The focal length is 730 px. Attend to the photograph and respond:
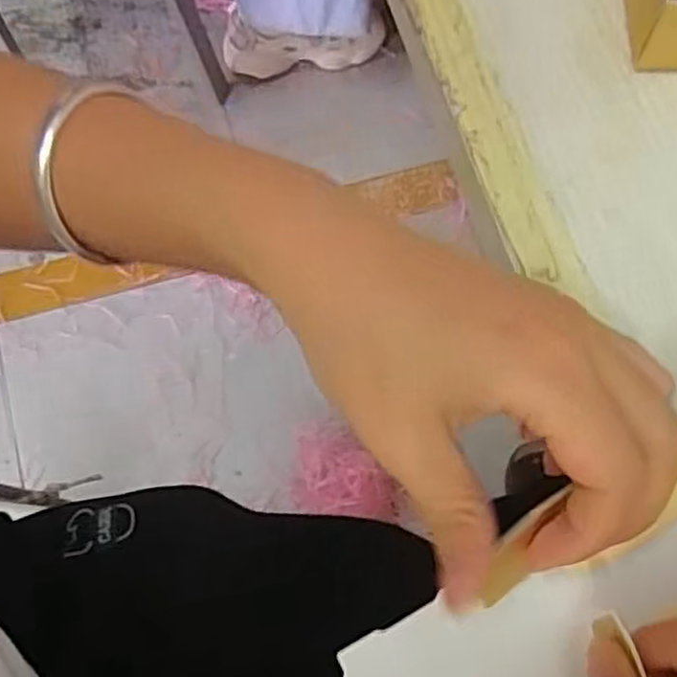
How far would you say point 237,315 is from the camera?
3.433ft

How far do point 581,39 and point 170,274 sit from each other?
850 millimetres

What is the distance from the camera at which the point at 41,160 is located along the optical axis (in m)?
0.243

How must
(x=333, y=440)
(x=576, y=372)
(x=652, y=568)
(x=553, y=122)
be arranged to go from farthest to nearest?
1. (x=333, y=440)
2. (x=553, y=122)
3. (x=652, y=568)
4. (x=576, y=372)

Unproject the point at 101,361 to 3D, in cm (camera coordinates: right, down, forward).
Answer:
(-32.6, 3.7, 105.1)

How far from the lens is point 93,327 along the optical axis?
1.061 metres

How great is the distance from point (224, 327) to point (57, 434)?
0.874 feet

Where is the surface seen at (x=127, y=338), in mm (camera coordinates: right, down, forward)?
(-292, 5, 1059)

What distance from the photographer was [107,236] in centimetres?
24.6

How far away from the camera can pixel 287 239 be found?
0.201 meters

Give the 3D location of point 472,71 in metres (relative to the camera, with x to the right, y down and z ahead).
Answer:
(0.051, -0.099, 0.286)

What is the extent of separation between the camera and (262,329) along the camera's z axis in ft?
3.414

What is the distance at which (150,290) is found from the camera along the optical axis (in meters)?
1.066

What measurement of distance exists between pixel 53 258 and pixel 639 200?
98.0cm

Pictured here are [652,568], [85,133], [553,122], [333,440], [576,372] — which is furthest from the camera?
[333,440]

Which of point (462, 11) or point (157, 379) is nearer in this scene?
point (462, 11)

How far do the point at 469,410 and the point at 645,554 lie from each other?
0.265 ft

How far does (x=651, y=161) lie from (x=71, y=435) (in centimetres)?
91.0

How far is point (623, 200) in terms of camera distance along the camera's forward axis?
258 millimetres

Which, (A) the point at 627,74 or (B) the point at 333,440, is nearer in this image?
(A) the point at 627,74

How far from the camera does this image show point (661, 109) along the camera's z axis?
27.4cm

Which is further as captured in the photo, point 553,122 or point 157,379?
point 157,379

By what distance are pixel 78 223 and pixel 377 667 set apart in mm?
166
